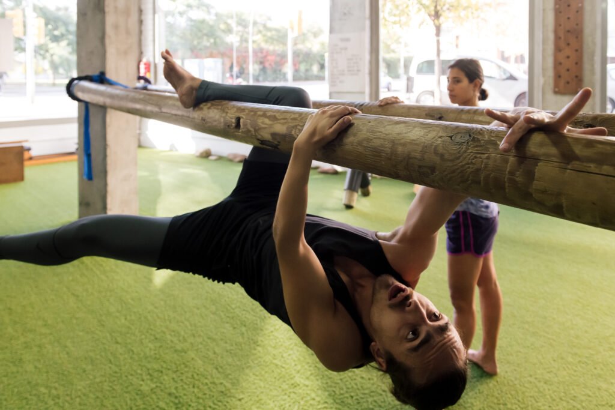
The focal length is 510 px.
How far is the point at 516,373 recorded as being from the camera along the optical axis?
2.07 meters

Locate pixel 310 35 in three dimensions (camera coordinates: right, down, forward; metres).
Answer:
(0.04, -2.38, 7.15)

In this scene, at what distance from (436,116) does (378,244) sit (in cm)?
68

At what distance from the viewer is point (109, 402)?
1.83 m

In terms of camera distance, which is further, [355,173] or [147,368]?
[355,173]

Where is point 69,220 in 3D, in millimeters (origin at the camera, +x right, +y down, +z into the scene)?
(-1944, 123, 4160)

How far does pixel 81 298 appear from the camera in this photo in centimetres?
271

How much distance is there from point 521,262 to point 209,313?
203 cm

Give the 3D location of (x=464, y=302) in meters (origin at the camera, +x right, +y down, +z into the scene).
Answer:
(0.62, 0.39, 2.01)

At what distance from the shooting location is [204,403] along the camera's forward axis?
5.99 ft

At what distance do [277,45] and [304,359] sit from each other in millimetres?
6188

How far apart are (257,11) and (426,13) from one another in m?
2.84

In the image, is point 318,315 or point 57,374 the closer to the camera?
point 318,315

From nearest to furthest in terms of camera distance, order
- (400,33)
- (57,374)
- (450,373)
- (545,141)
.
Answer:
(545,141) → (450,373) → (57,374) → (400,33)

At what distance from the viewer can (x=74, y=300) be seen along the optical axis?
268cm

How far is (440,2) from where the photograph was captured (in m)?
5.67

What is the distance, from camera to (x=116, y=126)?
3.59m

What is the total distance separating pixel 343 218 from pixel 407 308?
297 cm

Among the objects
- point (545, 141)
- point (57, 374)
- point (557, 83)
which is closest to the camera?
point (545, 141)

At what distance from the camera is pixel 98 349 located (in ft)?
7.17

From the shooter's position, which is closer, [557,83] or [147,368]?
[147,368]

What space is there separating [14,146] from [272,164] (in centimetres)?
481

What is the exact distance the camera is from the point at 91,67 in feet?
11.6
